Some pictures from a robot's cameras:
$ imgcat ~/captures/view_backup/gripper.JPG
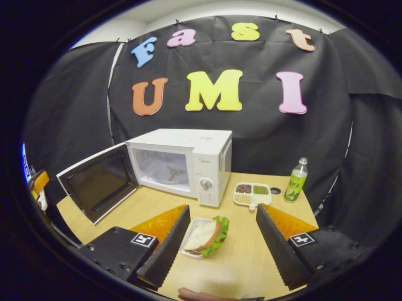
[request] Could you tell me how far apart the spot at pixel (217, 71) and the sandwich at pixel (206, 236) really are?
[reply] approximately 0.902 m
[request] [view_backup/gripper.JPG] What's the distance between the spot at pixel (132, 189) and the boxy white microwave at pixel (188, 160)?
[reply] approximately 0.357 m
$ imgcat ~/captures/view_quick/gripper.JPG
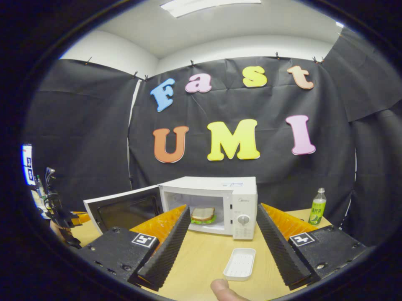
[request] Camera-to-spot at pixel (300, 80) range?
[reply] approximately 0.711 m
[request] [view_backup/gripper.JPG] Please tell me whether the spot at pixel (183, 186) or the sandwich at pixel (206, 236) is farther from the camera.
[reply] the spot at pixel (183, 186)
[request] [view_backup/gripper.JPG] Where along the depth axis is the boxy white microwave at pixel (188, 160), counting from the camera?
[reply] approximately 0.461 m
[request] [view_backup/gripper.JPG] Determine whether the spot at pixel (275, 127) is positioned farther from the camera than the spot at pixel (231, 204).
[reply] yes
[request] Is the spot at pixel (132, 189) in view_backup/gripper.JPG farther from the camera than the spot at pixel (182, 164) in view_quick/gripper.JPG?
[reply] no
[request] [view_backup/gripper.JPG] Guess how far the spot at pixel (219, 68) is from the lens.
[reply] approximately 0.693 m
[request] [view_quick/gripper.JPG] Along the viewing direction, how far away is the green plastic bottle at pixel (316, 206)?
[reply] approximately 0.342 m
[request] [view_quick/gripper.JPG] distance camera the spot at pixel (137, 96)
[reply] approximately 1.124 m
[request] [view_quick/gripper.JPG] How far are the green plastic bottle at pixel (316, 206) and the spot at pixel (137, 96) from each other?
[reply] approximately 1.611 m
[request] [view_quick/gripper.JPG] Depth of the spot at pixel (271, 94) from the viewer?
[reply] approximately 0.829 m
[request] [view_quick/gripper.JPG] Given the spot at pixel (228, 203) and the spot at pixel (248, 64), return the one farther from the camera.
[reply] the spot at pixel (248, 64)
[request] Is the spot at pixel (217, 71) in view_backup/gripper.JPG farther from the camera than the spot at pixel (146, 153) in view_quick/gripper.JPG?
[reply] no
